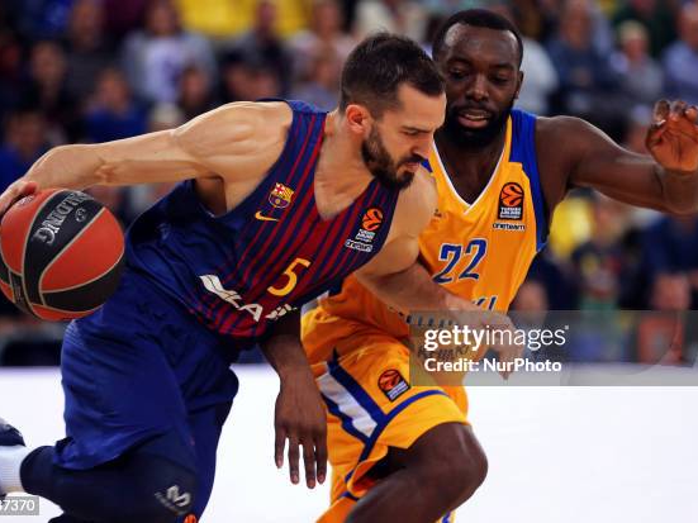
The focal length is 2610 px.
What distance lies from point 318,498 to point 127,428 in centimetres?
288

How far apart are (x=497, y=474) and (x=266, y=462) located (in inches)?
41.2

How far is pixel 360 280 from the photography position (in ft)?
30.7

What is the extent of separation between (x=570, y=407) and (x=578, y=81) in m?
10.1

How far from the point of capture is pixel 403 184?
8.59 m

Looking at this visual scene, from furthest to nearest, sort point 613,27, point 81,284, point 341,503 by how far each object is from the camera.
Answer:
1. point 613,27
2. point 341,503
3. point 81,284

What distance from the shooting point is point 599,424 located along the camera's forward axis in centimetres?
1119

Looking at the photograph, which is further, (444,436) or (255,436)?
(255,436)

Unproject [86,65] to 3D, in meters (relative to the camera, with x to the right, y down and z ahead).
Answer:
(-1.91, -1.43, 18.99)

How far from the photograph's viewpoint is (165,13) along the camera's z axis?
63.7 feet

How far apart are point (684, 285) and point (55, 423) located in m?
7.24

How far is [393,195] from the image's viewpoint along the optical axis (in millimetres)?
8797

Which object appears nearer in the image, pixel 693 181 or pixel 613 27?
pixel 693 181

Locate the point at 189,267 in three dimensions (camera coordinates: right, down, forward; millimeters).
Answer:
(-536, 21, 8764)

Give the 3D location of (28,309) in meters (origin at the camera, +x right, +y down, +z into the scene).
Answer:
(-1.00, 0.15, 8.11)

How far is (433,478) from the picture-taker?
27.9 feet

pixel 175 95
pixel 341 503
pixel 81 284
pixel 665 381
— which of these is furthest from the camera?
pixel 175 95

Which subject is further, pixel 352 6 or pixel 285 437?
pixel 352 6

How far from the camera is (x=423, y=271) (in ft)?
30.0

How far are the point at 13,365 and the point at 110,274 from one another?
7404 mm

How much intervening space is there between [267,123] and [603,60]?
526 inches

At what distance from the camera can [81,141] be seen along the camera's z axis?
17.7 meters

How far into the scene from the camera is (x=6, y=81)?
18.2 metres
